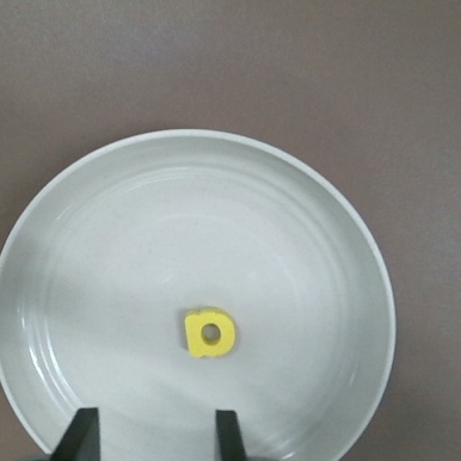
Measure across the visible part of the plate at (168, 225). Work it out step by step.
Actual size: about 19.6 cm
Edges: (0, 377), (382, 261)
Size in the image = sqrt((382 - 0)^2 + (377 - 261)^2) = 399 px
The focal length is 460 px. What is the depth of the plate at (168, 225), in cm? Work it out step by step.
Distance = focal length * actual size / size in the image = 460 * 19.6 / 399 = 22.6 cm
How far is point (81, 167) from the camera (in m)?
0.21
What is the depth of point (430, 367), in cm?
24.6
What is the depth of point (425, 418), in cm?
25.2
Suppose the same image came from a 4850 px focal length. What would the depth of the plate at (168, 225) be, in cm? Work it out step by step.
Distance = focal length * actual size / size in the image = 4850 * 19.6 / 399 = 238.2 cm
